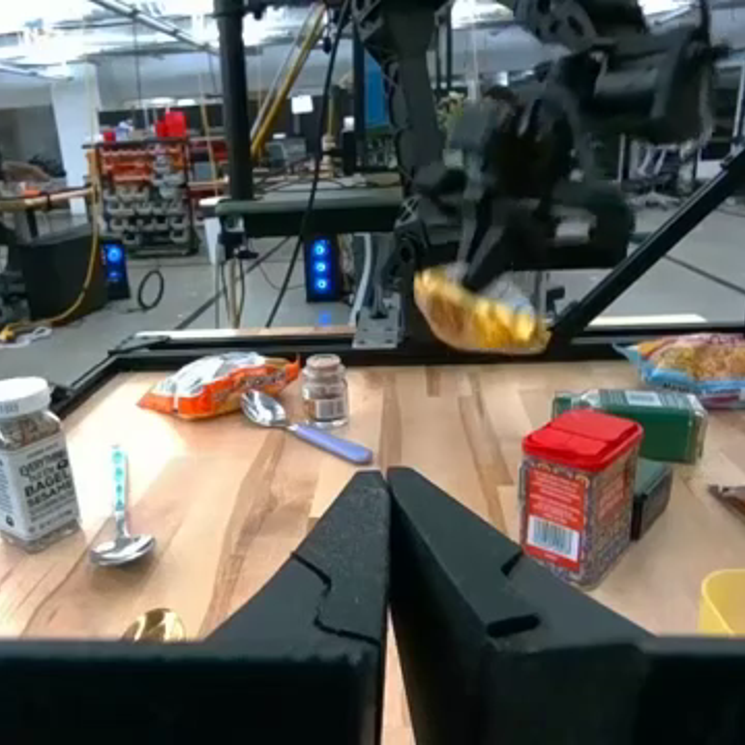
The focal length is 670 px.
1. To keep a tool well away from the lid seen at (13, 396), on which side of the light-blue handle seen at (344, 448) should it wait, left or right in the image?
right
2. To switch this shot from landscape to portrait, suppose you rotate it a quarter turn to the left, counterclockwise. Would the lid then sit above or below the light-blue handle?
below
